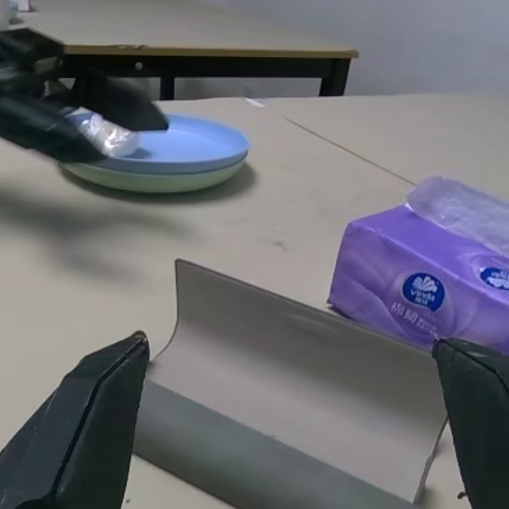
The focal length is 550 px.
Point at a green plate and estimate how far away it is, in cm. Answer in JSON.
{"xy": [147, 183], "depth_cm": 46.2}
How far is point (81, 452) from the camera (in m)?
0.086
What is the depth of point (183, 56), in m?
1.225
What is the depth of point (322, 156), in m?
0.646
